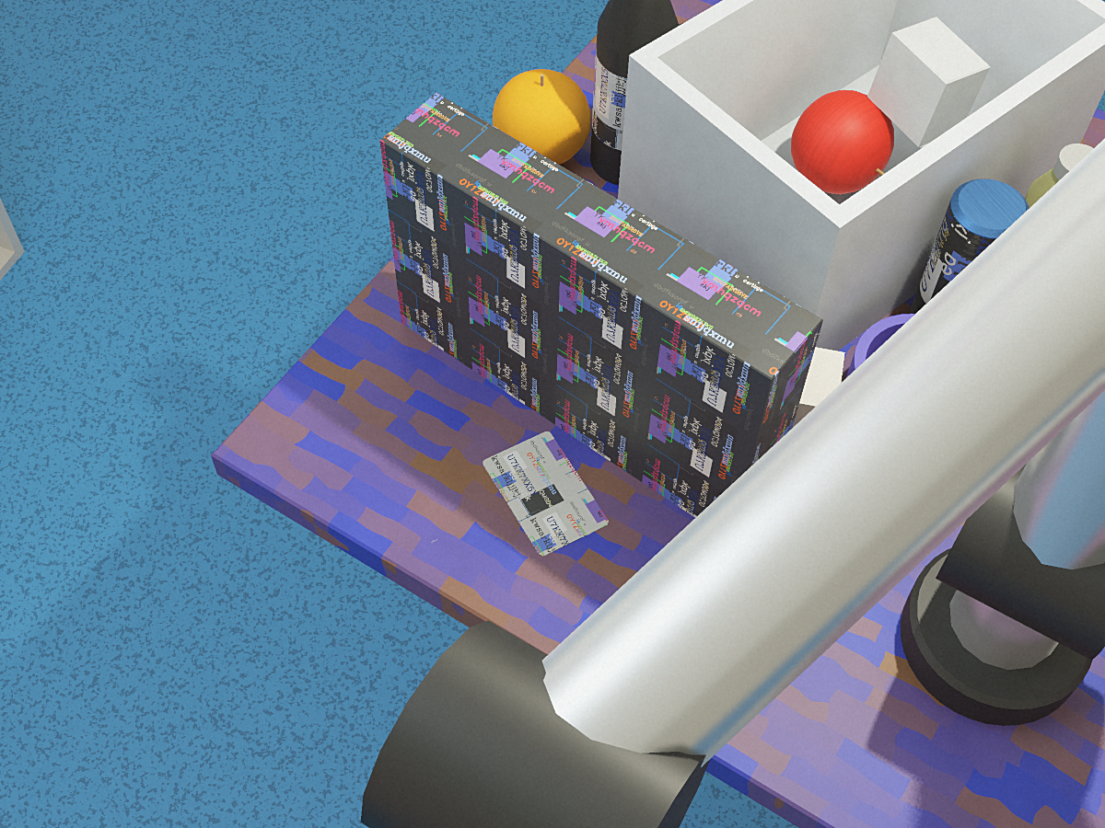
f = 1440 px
> distance from camera to the block at <927, 80> (centimeters)?
103.9 centimeters.
> Order the box at <589, 307> and pixel <845, 195> by distance to the camera: which is closest?
The box at <589, 307>.
> What is the direct line distance between the card at <545, 493> and the block at <927, 80> (centimeters)?
40.6 centimeters.
> Report the depth value at the card at <545, 493>. Give it in centimeters.
99.4 centimeters.
> How much distance separates the camera from pixel <305, 583> (centimeters)?
194.2 centimeters.
> How far apart, point to point, are pixel <566, 414> and the box at <589, 307> (centimeters)?
13.4 centimeters.
> Estimate the camera's range to pixel <566, 414>. Give it in centimeters.
100.3 centimeters.
